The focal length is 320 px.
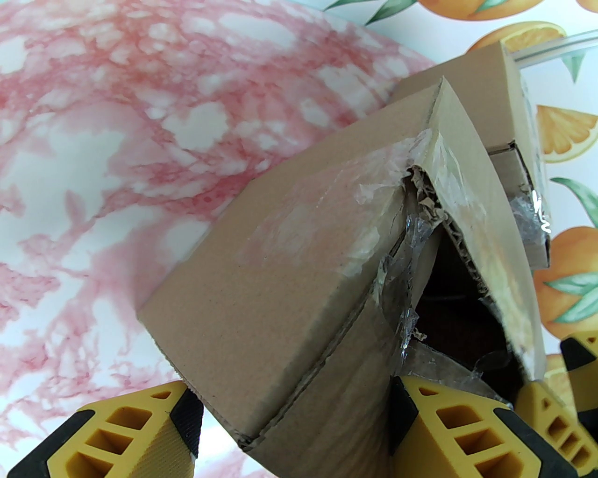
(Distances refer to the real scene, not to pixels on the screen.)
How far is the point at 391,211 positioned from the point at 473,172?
0.142 feet

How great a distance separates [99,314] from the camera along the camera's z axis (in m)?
0.164

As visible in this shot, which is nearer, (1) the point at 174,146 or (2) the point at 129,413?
(2) the point at 129,413

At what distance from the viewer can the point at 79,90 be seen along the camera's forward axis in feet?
0.533

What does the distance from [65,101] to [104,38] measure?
0.064m

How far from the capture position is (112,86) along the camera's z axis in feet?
0.581

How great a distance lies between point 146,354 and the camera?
7.02 inches

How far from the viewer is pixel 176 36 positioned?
20.7 centimetres

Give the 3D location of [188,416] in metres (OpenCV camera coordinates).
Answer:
(-0.030, 0.051, 0.077)

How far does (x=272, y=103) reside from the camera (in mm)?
253

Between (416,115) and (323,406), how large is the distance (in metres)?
0.094

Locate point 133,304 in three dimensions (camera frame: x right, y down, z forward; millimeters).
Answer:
(-99, 40, 178)

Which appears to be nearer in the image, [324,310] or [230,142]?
[324,310]

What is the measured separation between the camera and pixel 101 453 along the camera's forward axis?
0.045 metres

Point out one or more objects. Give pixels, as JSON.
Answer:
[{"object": "clear tape", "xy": [408, 241]}]

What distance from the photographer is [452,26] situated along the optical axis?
37.6 cm

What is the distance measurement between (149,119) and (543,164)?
0.337 metres

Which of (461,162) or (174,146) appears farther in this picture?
(174,146)
